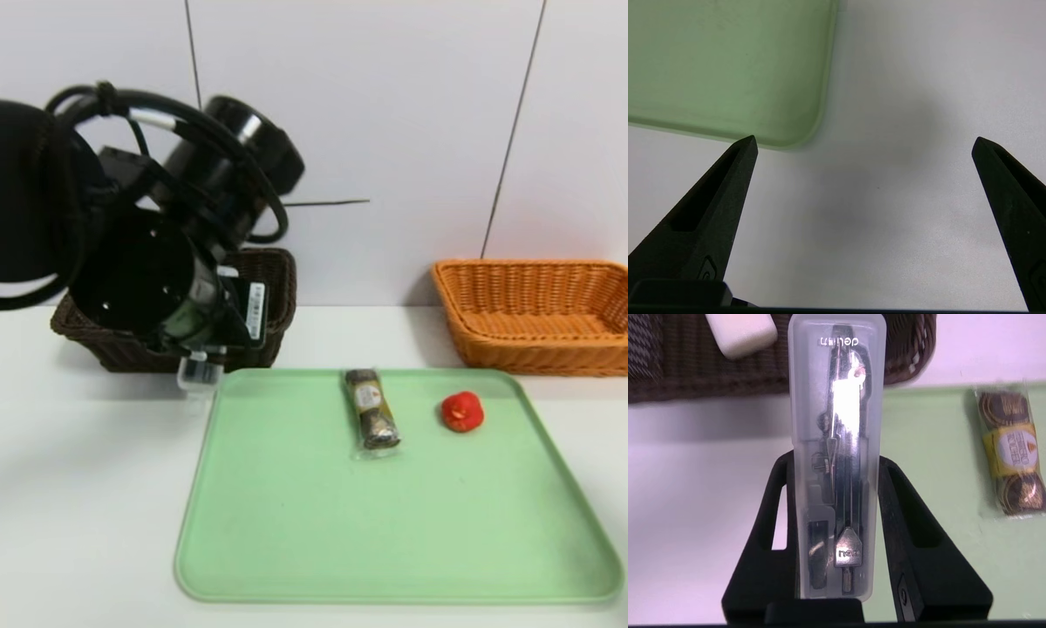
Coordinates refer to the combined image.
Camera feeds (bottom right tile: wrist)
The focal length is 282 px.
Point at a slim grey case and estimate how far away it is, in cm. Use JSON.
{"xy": [837, 457], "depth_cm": 13.8}
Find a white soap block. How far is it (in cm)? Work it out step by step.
Location: (740, 331)
Edge pixels: (714, 336), (777, 336)
Apparent span = 777 - 714 = 63 px
Real span: about 6.3 cm
Distance = focal length * real span / apparent span = 282 * 6.3 / 63 = 28.2 cm
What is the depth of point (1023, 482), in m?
0.241
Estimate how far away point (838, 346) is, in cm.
13.0
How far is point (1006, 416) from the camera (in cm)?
25.1
